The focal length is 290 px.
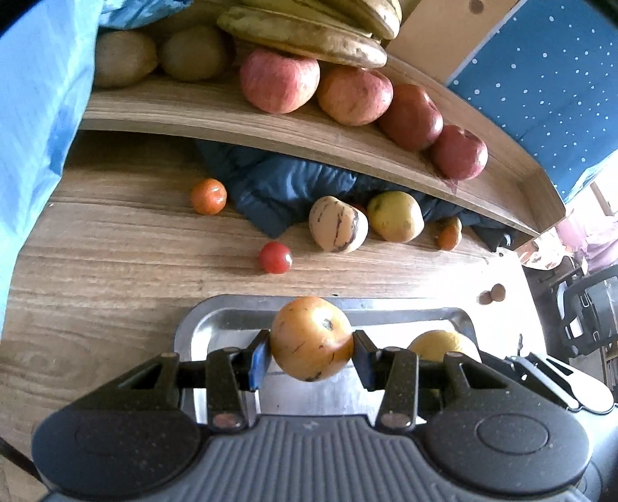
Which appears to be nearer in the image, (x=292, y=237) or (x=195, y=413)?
(x=195, y=413)

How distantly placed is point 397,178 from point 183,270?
202 mm

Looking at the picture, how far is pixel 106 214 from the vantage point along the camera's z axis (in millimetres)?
181

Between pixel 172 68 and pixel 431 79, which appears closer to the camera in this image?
pixel 172 68

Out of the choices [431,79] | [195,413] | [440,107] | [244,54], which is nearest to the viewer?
[195,413]

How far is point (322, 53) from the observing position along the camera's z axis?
15.8 cm

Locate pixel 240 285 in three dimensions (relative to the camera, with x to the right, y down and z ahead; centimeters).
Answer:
(-5.4, 1.4, 20.9)

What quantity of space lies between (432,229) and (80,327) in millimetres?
379

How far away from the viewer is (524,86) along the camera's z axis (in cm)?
23.9

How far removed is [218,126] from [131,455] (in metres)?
0.20

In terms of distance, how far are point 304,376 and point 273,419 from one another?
0.07m

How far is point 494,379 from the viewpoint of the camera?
2.70 inches

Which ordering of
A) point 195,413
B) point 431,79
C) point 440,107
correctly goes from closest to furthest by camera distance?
1. point 195,413
2. point 431,79
3. point 440,107

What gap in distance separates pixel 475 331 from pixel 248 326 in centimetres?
24.6

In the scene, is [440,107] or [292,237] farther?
[440,107]

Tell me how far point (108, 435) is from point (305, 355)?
9.3 centimetres

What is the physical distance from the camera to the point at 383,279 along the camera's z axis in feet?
0.89

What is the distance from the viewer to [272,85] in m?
0.17

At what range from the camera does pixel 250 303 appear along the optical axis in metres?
0.19

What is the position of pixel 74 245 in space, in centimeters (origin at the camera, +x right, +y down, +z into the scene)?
(-17.9, -1.7, 16.0)

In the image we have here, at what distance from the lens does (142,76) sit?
0.510ft

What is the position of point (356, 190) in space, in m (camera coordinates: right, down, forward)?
(0.042, -0.073, 0.264)

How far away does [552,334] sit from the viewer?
4.837 feet
